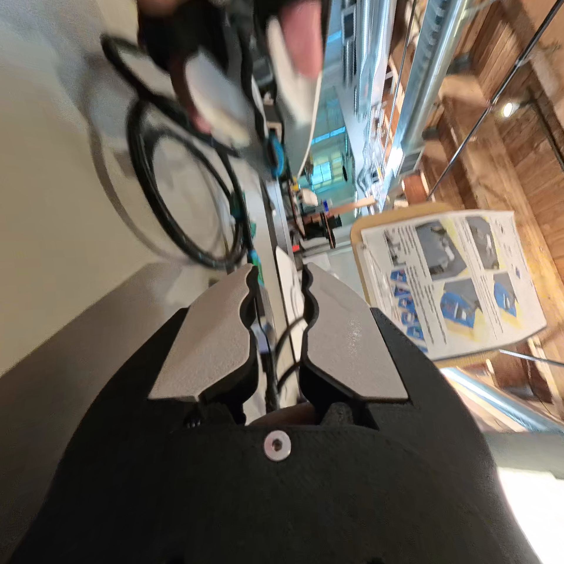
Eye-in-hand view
How far away does the printed sheet located at [442, 280] sit from the point where this was shot in cm? Leave out the unit.
Answer: 47.5
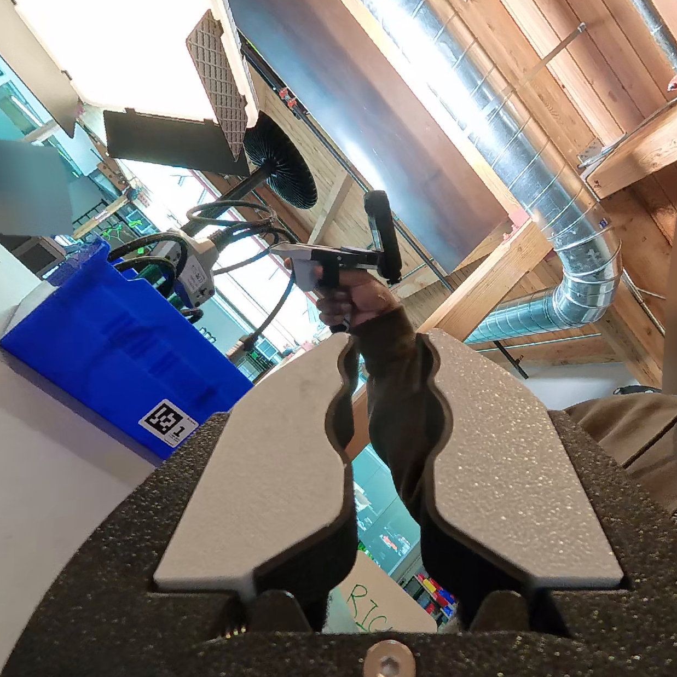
How far away does the surface at [370, 35] sit from the point where this was shot in cm? Leave out the unit.
Answer: 232.4
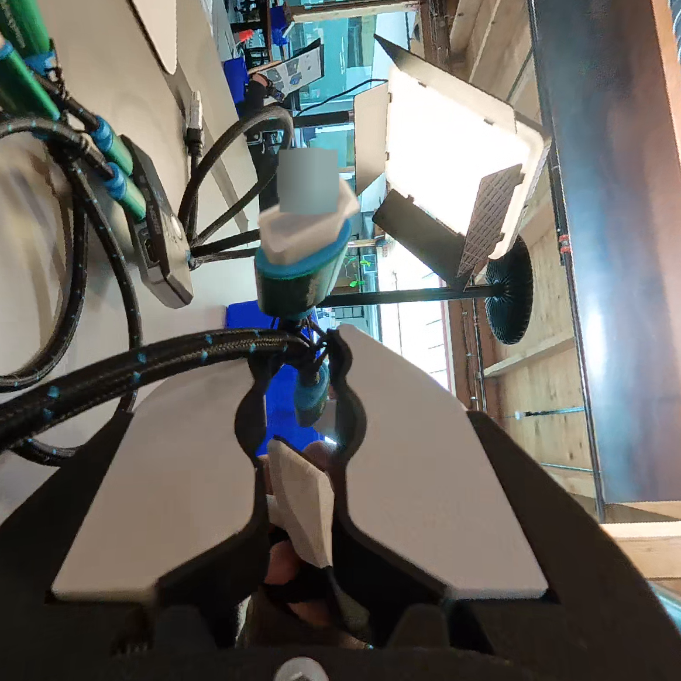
How far away does the surface at [619, 372] sit from the point where this was shot in cm? Leave out the unit.
Answer: 219.6
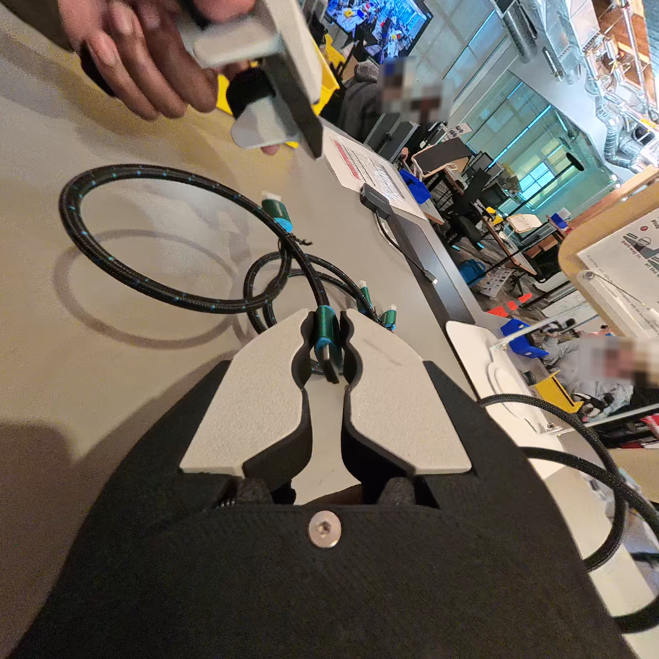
How far away does the grey worktop located at [34, 249] sit from the point where this was shot in cm? Leave out the unit.
Answer: 16.8
